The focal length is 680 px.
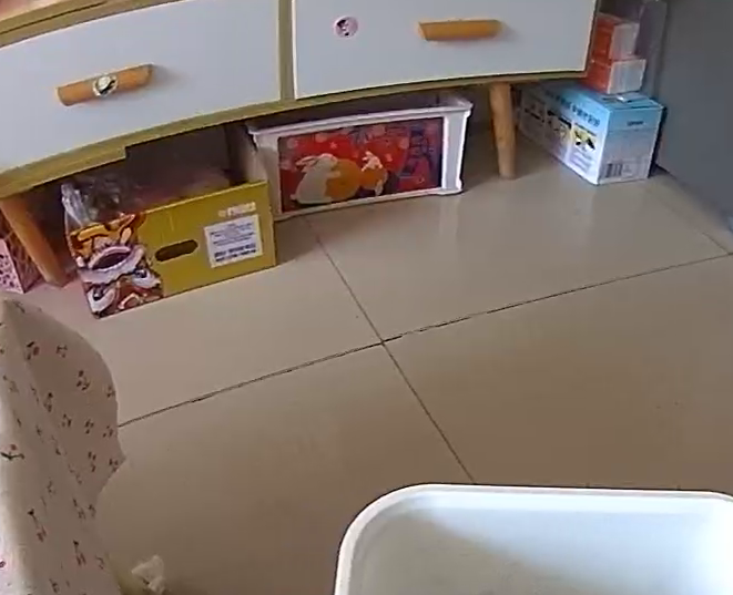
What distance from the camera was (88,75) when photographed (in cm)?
78.5

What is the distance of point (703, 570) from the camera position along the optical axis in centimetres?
31.3

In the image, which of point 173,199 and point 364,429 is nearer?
point 364,429

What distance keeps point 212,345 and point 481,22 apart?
0.577 meters

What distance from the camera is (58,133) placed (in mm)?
808

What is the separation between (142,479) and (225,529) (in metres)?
0.115

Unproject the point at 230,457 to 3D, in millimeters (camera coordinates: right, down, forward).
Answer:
(-143, 157, 680)

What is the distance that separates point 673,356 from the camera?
779mm

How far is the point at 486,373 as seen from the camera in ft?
2.505

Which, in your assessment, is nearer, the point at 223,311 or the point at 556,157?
the point at 223,311

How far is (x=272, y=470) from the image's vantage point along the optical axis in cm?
66.6

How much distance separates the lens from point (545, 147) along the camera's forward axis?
1.244 meters

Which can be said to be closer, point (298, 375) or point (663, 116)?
point (298, 375)

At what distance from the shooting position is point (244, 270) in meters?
0.933

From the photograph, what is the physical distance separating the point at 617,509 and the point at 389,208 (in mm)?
812

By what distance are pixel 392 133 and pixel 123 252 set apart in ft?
1.421

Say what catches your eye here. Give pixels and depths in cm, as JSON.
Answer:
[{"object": "white trash bin", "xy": [410, 521], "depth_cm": 31.3}]

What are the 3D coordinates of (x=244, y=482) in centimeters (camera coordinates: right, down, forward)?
(-12.4, 17.7, 65.4)
